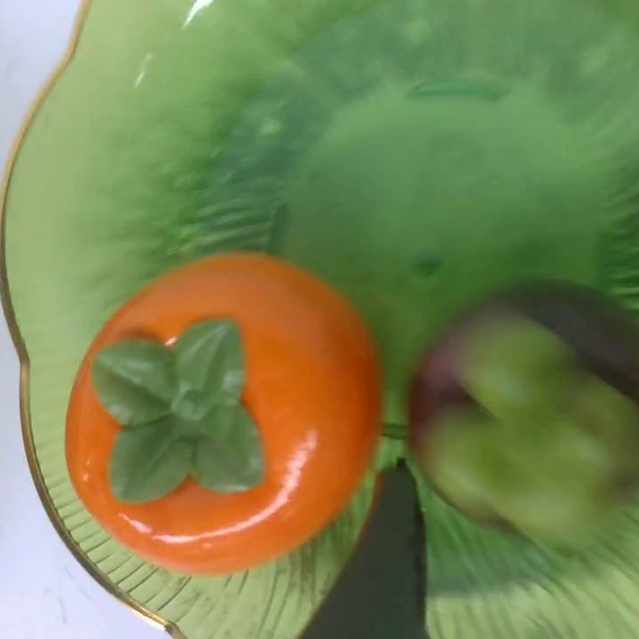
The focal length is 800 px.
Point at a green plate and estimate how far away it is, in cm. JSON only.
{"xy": [462, 133], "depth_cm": 23.9}
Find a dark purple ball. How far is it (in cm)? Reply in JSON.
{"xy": [532, 407], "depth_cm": 16.5}
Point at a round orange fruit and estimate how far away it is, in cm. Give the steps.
Pixel: (285, 417)
Edges: (118, 540), (331, 289)
Apparent span = sqrt((331 - 118)^2 + (540 - 289)^2) = 329 px
Physical span: about 8.5 cm
Distance from the camera = focal length * physical span / apparent span = 800 * 8.5 / 329 = 20.7 cm
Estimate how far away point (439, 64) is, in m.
0.24
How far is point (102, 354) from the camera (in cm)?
20.3
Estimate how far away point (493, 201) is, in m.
0.23
